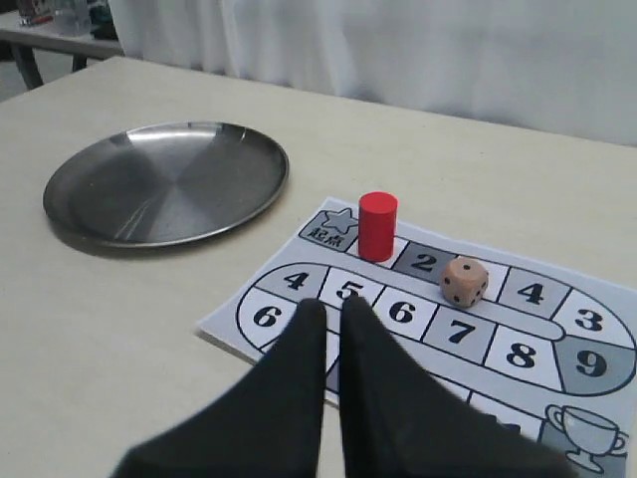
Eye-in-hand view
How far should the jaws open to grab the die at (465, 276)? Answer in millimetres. Approximately 35 millimetres
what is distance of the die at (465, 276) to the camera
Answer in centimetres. Approximately 39 centimetres
